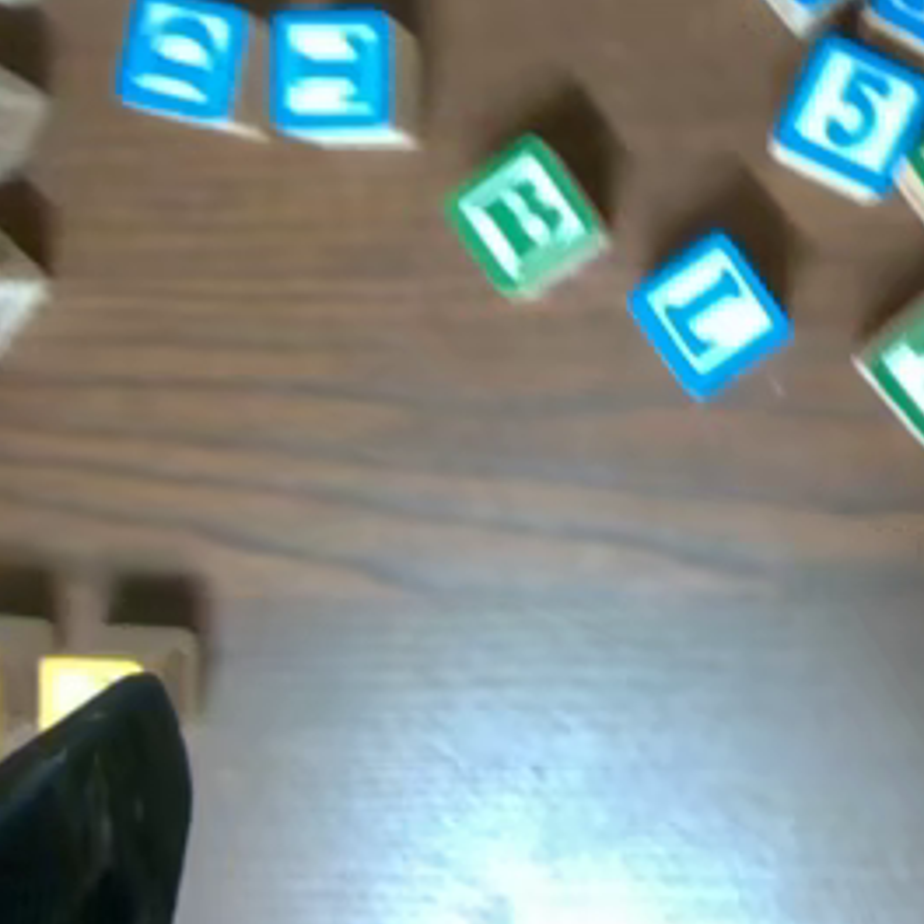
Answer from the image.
Any idea how wide the blue block @ column 708, row 313 is, in cm? 2.9 cm
Depth to the blue block @ column 708, row 313, please. Measure in cm. 28.1 cm
